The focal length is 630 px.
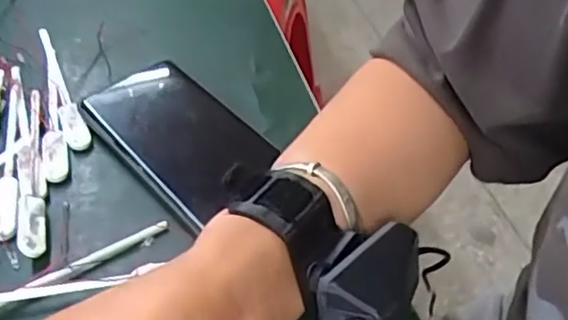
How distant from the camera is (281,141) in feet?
1.345

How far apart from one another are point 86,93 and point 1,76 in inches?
2.68

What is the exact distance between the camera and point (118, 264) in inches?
13.32

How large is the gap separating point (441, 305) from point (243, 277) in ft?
3.387

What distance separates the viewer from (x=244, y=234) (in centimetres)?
25.4

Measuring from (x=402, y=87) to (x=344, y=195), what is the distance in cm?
8.8

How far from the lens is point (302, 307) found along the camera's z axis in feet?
0.894

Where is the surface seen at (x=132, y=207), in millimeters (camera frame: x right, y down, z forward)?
(-89, 28, 372)

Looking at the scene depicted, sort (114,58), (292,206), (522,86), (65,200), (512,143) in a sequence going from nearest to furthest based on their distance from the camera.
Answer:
(292,206)
(522,86)
(512,143)
(65,200)
(114,58)

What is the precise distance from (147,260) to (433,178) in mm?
165

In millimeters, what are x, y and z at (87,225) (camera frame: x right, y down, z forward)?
(-114, 38, 369)

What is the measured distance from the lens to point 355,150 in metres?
0.344

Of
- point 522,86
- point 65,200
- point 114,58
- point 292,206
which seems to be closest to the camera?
point 292,206

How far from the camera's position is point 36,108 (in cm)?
42.7

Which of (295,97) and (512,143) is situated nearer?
(512,143)

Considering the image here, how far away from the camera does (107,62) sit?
0.476 meters

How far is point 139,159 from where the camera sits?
388mm

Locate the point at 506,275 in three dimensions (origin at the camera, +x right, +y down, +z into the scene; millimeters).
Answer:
(424, 219, 1182)

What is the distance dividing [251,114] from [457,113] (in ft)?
0.461

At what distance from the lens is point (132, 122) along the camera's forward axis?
15.83 inches

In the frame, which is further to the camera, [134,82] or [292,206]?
[134,82]

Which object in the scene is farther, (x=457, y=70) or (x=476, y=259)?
(x=476, y=259)
